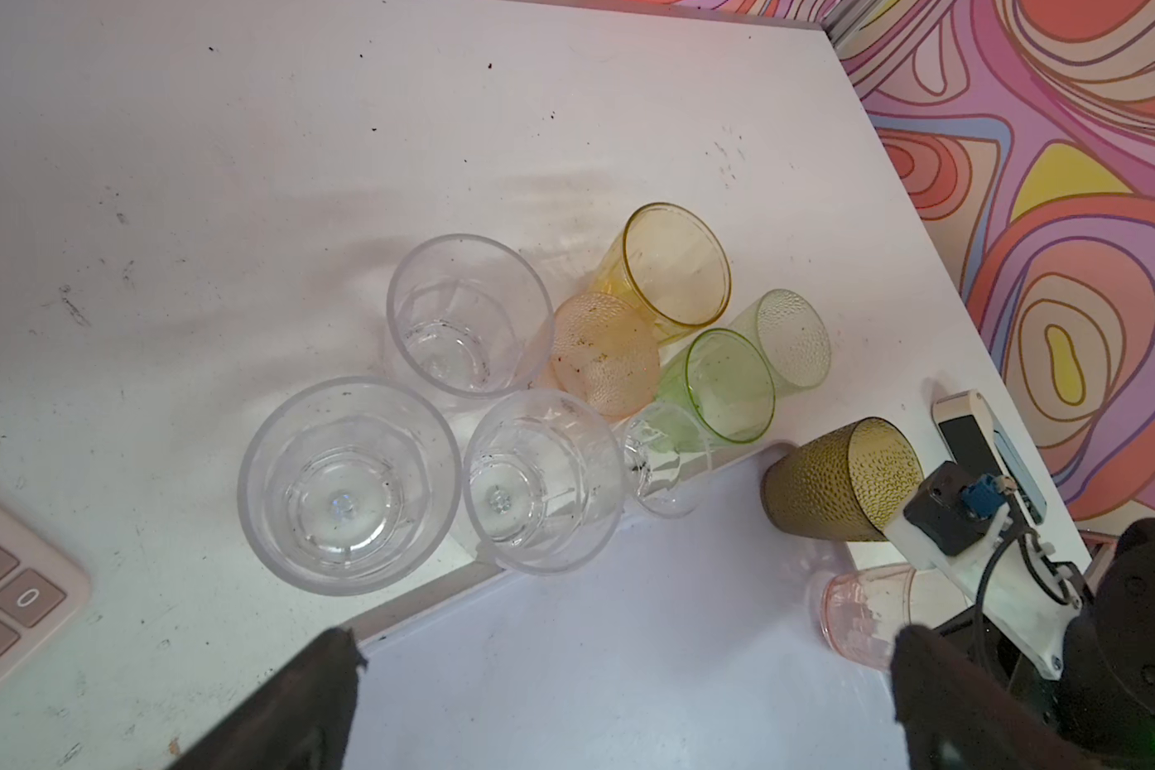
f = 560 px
Give me a length estimate for the amber tumbler at (838, 488).
(1) 11.0 centimetres (2) 2.0 centimetres (3) 3.5 centimetres (4) 6.2 centimetres
1
Estimate how far from the lens the amber tumbler at (838, 488) is.
(1) 36.3 centimetres (2) 25.1 centimetres
1
